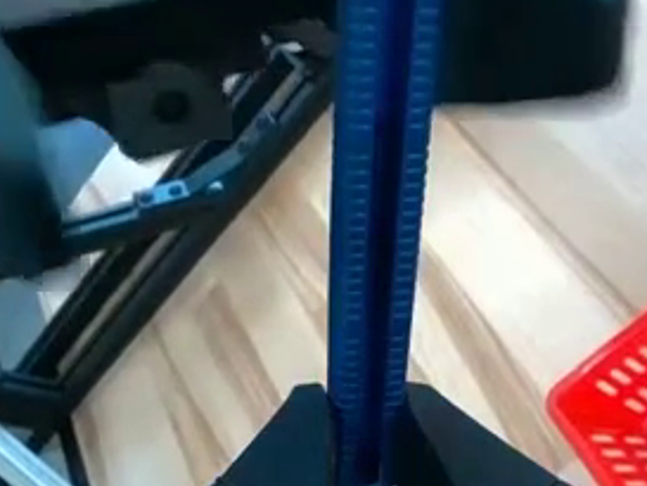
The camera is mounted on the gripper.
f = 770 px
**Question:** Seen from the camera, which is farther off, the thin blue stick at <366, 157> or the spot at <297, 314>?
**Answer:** My answer is the spot at <297, 314>.

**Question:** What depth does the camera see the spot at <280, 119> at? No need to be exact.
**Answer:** It's about 20 inches away.

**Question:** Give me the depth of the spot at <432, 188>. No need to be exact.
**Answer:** Depth: 17 inches.

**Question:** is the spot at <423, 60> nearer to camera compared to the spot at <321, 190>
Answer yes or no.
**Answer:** Yes

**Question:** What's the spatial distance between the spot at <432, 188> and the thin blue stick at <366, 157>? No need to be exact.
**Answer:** I'd say 14 inches.

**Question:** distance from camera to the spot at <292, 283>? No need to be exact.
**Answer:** It's 19 inches away.

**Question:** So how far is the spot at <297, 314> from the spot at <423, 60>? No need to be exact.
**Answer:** Looks like 16 inches.

